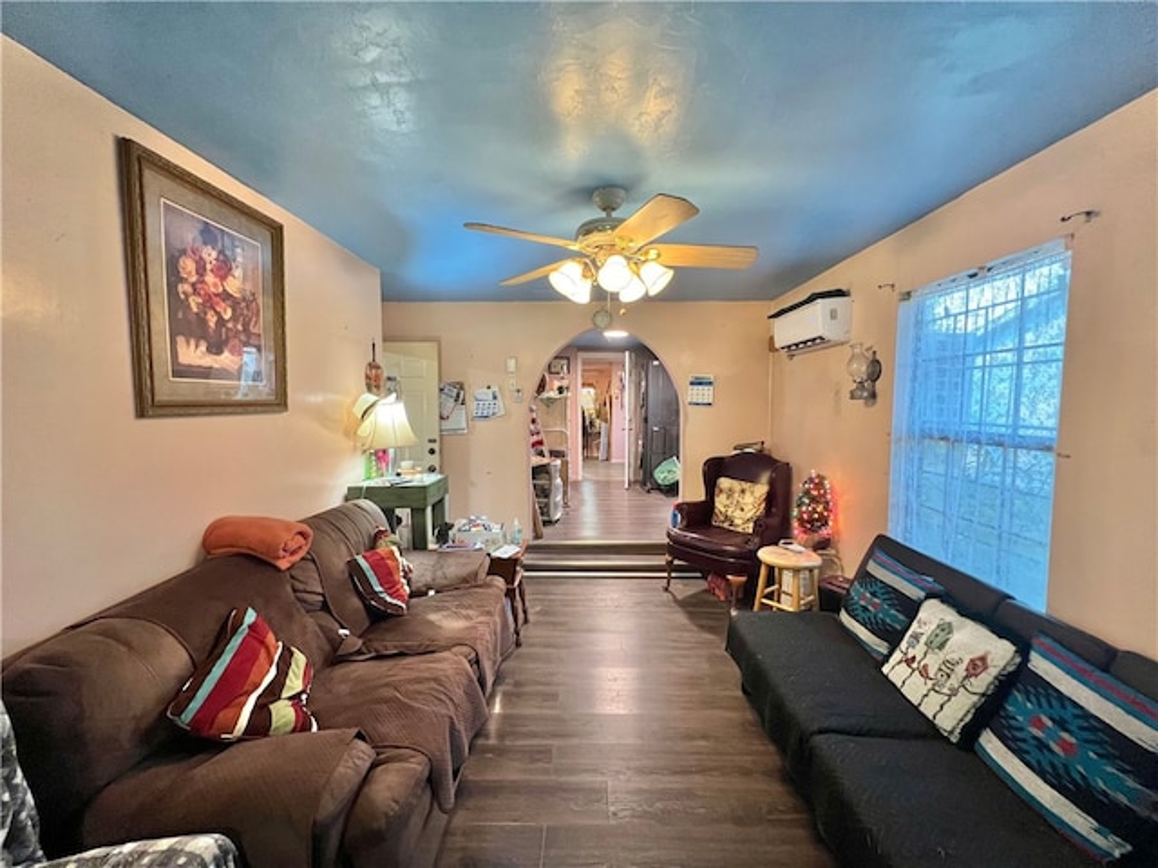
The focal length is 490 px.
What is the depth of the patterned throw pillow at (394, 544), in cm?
279.1
